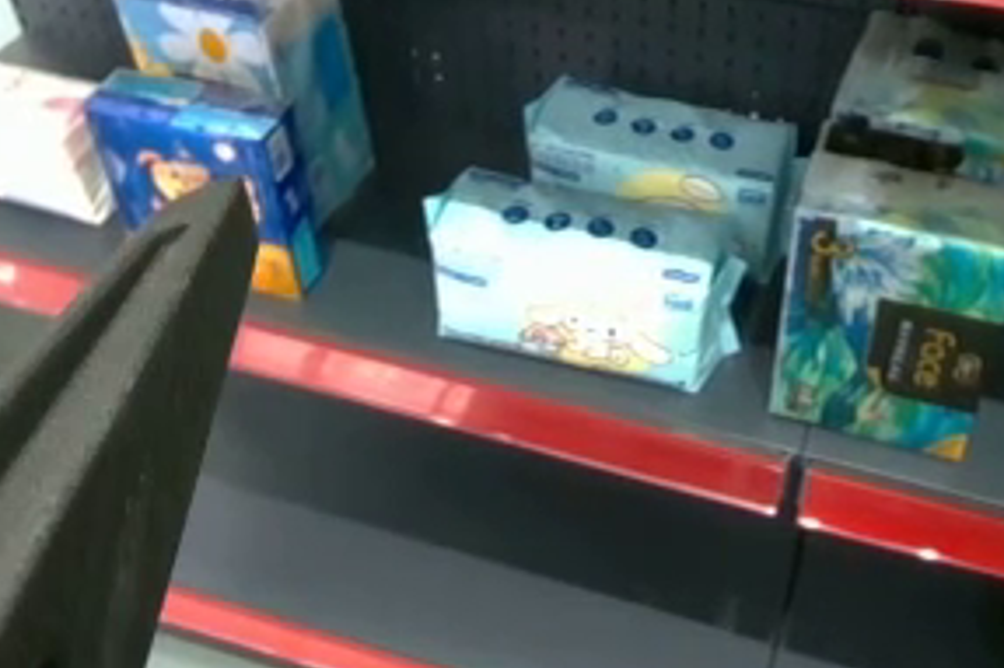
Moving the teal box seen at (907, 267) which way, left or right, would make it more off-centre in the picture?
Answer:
right
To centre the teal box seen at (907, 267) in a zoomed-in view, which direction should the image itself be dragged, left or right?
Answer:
left
